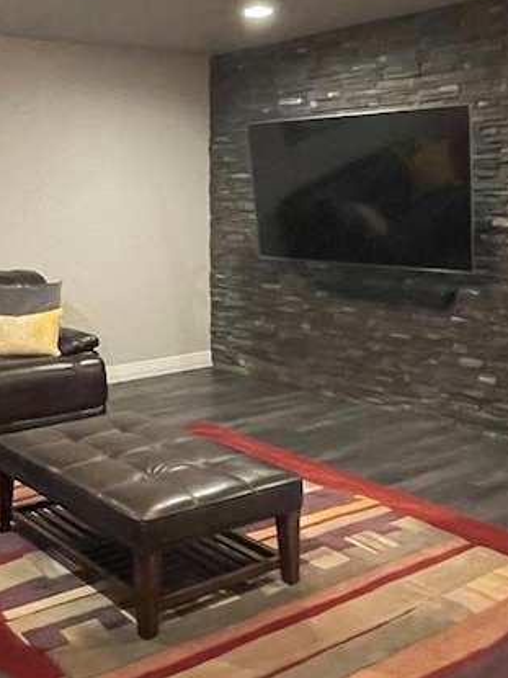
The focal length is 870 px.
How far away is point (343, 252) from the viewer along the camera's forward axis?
5.52 m

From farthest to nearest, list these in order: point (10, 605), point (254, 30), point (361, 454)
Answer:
point (254, 30) → point (361, 454) → point (10, 605)

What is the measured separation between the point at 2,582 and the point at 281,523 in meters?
1.03

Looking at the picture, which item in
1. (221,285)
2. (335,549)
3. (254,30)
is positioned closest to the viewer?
(335,549)

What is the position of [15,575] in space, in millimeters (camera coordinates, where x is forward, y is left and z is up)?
(3090, 873, -869)

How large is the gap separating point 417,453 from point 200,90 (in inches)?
130

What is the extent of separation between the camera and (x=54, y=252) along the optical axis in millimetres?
5882

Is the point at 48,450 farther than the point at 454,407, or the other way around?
the point at 454,407

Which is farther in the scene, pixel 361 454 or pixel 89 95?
pixel 89 95

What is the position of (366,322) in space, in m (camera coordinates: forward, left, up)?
(5.67, -0.71, 0.10)

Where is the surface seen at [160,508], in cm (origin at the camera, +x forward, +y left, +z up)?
(270, 29, -53)

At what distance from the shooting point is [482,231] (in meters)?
5.00

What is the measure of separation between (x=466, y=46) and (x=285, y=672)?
3678 mm

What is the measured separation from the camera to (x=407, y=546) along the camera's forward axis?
3.45m

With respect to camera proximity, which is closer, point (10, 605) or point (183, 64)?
point (10, 605)

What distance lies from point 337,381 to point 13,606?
3.36m

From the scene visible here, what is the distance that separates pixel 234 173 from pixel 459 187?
2.13 m

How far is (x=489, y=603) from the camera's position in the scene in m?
3.01

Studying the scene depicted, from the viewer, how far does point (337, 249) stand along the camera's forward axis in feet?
18.2

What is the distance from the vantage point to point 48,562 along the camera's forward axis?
3.21m

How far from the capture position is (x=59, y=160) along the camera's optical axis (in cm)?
583

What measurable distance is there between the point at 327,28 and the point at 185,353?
2.55 meters

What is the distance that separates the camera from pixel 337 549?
340 centimetres
